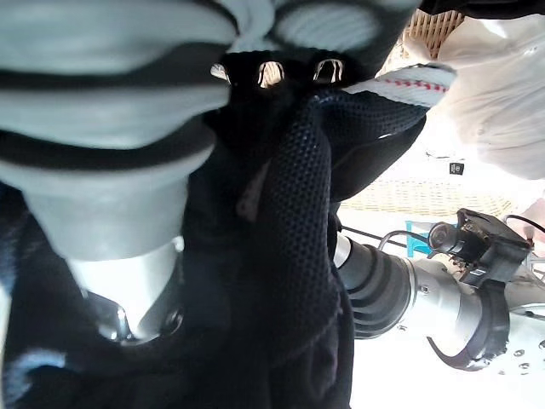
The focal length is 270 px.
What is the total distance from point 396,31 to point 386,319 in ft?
0.584

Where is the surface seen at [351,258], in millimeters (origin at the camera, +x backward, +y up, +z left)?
(-190, -29, -65)

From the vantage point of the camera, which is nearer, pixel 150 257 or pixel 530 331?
pixel 150 257

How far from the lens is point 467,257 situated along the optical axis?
0.204 metres

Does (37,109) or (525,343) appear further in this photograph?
(525,343)

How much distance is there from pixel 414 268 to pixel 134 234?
0.202m

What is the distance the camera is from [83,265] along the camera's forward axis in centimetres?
7.6

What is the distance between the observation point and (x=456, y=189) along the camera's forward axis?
18.89 inches

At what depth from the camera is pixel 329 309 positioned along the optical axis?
0.069m

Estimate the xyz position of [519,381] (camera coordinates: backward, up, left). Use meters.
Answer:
(-0.184, -0.115, -0.182)

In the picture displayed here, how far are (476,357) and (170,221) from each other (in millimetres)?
229

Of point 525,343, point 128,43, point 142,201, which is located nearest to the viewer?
point 128,43

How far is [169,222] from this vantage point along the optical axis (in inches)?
3.05

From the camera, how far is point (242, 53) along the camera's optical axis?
0.259 ft

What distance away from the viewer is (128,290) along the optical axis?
0.083 metres

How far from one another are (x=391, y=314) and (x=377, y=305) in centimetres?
1.2

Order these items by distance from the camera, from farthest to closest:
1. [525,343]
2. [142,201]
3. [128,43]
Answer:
[525,343] > [142,201] > [128,43]

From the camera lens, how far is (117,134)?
0.182ft

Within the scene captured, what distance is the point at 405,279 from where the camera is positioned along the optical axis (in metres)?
0.196

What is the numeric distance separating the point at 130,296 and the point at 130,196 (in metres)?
0.037

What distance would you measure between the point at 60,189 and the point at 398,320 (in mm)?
211

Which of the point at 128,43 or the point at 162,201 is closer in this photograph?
the point at 128,43

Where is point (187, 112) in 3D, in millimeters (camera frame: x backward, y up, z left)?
(-61, 24, 16)
